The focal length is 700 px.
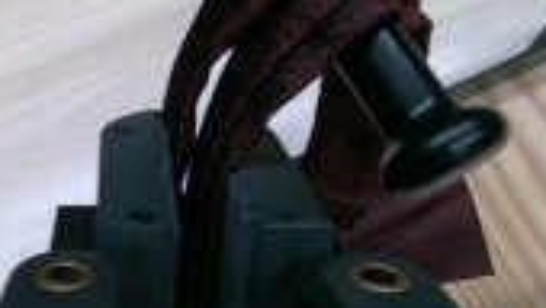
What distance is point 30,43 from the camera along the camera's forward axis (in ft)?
0.96

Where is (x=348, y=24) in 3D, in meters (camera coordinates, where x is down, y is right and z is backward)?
(-0.014, 0.007, -0.076)

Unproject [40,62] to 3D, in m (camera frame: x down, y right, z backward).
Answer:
(-0.040, -0.101, -0.290)

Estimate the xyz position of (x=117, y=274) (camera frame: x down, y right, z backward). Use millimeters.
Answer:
(13, -17, -74)

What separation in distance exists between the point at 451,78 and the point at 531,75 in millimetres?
28

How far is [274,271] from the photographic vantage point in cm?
8.5

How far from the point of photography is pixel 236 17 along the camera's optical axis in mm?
83

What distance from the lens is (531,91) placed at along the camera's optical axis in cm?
28.1

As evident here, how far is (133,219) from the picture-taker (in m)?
0.08

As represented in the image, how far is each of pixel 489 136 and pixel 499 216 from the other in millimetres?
206

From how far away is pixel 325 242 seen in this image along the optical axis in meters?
0.09

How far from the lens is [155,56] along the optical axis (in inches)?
11.55

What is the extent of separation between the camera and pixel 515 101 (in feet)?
0.92

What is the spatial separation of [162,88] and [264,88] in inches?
8.27

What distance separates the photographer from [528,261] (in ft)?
0.84
